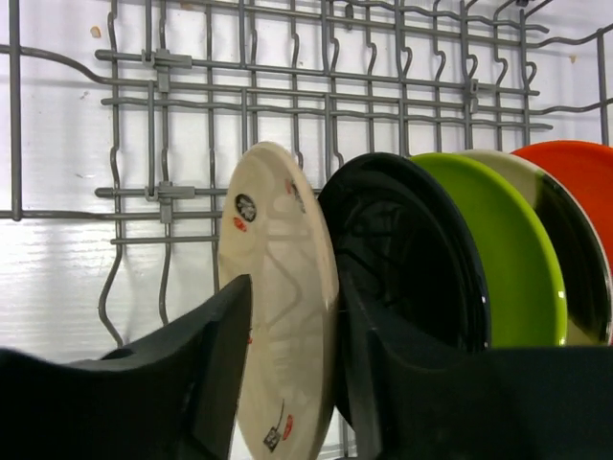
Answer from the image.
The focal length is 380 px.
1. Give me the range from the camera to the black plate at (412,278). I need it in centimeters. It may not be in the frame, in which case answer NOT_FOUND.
Approximately 16.7 centimeters.
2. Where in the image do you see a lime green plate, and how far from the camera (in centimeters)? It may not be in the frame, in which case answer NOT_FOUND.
(512,268), 15.8 centimeters
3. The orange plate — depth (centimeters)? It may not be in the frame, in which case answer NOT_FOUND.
Somewhere near 21.6 centimeters.
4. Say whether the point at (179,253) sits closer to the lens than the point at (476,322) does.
no
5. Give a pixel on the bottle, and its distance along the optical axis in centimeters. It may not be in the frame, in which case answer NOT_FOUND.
NOT_FOUND
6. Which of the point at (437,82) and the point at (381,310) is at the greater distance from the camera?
The point at (437,82) is further.
